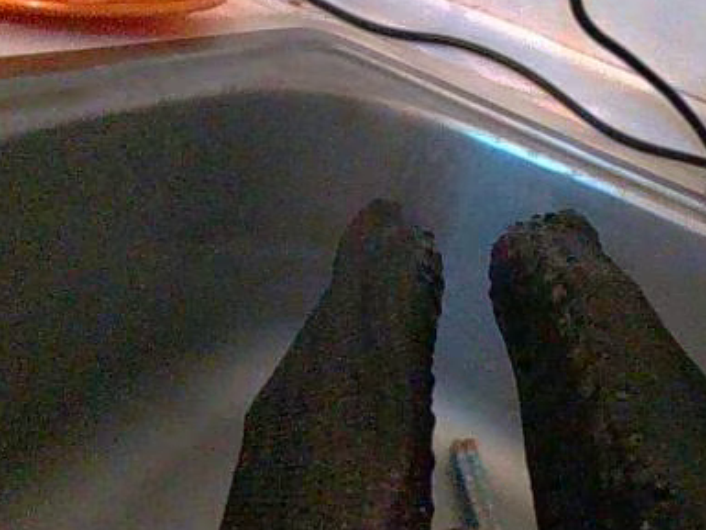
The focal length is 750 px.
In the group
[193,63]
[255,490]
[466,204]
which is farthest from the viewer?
[466,204]

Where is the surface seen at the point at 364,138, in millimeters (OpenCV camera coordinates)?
(6, -63, 361)

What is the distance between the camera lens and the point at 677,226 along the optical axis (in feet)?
1.101

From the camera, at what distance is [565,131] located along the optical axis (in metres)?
0.402

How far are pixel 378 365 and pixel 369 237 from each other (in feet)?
0.091

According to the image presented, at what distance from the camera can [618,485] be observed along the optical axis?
6.1 cm

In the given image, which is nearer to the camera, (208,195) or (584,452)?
(584,452)

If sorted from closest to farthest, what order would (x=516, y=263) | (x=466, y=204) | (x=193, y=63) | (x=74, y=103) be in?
(x=516, y=263)
(x=74, y=103)
(x=193, y=63)
(x=466, y=204)

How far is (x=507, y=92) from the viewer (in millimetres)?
424

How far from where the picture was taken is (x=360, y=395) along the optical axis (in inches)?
2.65

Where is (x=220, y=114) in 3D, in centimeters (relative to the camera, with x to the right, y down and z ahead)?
(-5.5, -6.4, 31.0)

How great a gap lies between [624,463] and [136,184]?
24.8 centimetres

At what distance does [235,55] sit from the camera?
0.339 metres

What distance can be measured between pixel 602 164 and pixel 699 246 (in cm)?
6.2

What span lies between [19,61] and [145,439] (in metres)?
0.167

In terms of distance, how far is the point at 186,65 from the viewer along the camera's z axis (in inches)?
12.21

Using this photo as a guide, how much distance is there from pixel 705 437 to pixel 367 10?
0.430 metres

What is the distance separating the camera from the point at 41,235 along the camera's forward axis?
25.0cm

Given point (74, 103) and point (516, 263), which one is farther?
point (74, 103)

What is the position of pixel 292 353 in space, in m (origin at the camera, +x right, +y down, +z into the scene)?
(-0.006, 0.009, 0.077)

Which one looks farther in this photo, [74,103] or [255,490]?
[74,103]

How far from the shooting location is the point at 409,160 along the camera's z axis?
36.7 cm
